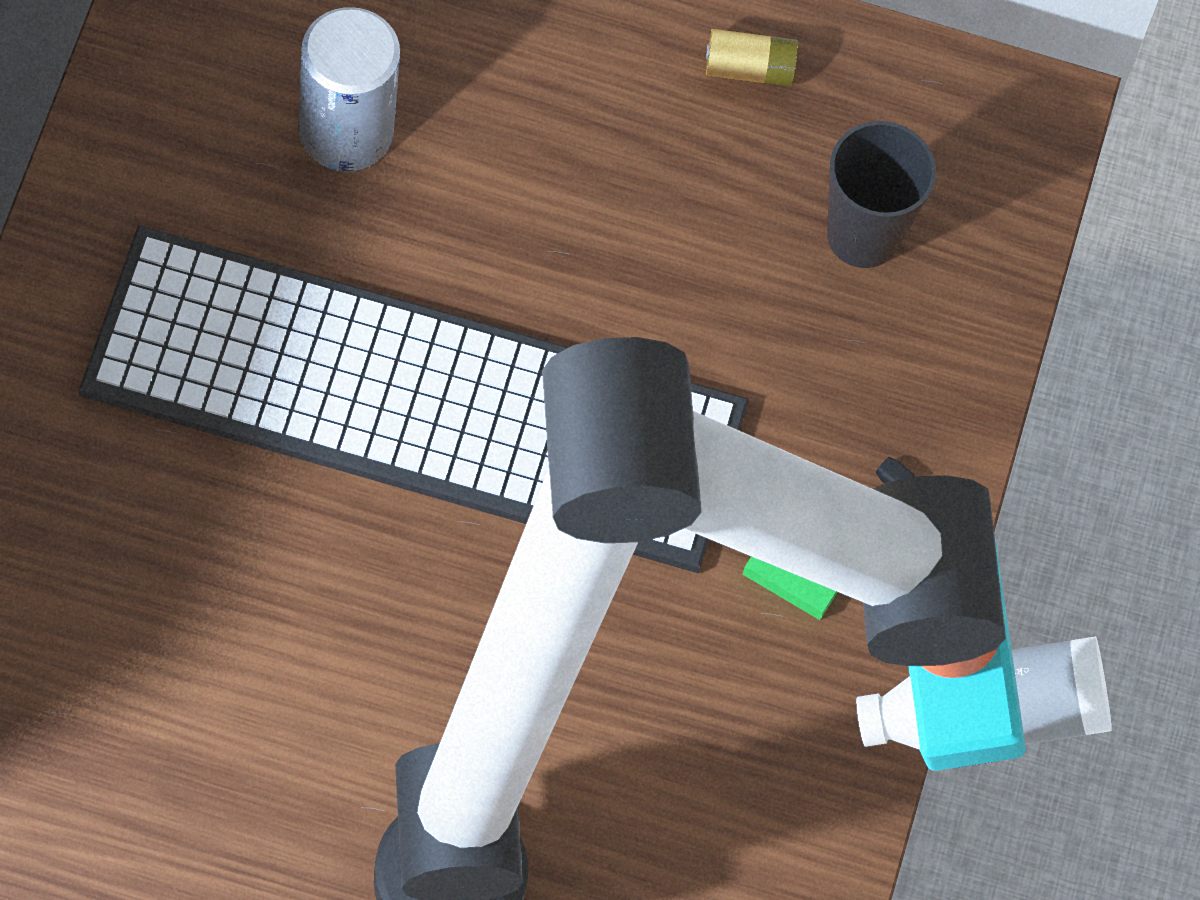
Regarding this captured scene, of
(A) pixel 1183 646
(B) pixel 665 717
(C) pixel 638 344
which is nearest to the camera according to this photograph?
(C) pixel 638 344

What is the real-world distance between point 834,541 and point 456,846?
0.508 m

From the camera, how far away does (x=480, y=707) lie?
2.589 metres

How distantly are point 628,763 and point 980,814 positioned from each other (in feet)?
3.331

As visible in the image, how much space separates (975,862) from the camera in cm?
391.9

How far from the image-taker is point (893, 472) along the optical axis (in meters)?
3.061

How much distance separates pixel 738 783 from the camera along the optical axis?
2978 millimetres

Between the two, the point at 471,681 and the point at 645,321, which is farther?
the point at 645,321

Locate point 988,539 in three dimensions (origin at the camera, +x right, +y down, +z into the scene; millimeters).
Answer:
(209, 48, 2436)

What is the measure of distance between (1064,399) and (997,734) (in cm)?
159.6

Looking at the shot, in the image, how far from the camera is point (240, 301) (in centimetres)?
307.4

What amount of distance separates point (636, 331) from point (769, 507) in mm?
789

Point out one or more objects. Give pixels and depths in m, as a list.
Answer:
- block (791, 587): 3.021 m
- cup (876, 191): 3.137 m

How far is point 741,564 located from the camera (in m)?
3.041

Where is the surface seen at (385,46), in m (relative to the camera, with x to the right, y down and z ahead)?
(-0.144, -0.271, 3.038)

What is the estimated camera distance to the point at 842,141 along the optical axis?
10.039 ft

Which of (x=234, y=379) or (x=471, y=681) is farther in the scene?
(x=234, y=379)

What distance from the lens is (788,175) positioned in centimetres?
316.1
